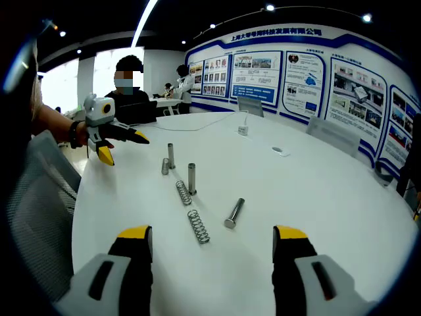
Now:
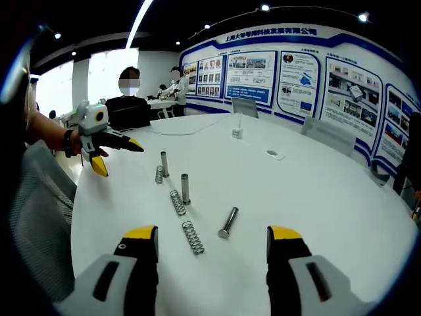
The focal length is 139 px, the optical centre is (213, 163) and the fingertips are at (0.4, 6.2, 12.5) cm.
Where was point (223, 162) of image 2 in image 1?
[228, 156]
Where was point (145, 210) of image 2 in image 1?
[150, 201]
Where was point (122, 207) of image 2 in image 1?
[126, 197]
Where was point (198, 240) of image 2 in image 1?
[204, 229]
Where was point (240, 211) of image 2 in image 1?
[245, 202]
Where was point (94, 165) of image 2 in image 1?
[100, 154]
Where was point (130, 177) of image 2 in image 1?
[136, 168]
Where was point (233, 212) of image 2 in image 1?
[239, 203]
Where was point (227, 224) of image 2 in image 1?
[233, 214]
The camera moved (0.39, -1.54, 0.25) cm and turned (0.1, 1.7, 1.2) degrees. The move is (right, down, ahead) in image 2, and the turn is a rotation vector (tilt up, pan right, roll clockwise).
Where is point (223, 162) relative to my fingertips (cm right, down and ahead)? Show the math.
Match in image 1: (228, 156)
Lens distortion: small
Corrected for the turn = (228, 156) rotated by (-0.1, -1.7, -1.2) degrees = (224, 156)
Parallax in y = 156 - 162 = -6 px, too small to triangulate
Depth by eye ≈ 37.8 cm
Right of the camera = (x - centre x) · depth / focal length = (223 - 213) · 37.8 / 139 = 2.7 cm
Down from the camera = (y - centre y) · depth / focal length = (162 - 163) · 37.8 / 139 = -0.3 cm
From the fingertips = (right, down, depth) - fingertips = (2.7, -0.3, 37.8) - (0.4, 6.2, 12.5) = (2.3, -6.5, 25.3) cm
Between the fingers? no
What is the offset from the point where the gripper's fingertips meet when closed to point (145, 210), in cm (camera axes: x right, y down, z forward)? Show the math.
Match in image 1: (150, 201)
Lens distortion: too large to triangulate
Depth by eye ≈ 20.7 cm
Right of the camera ≈ -11.4 cm
Down from the camera ≈ 8.0 cm
From the fingertips = (right, down, depth) - fingertips = (-11.4, 8.0, 20.7) - (0.4, 6.2, 12.5) = (-11.8, 1.8, 8.2) cm
Between the fingers? no
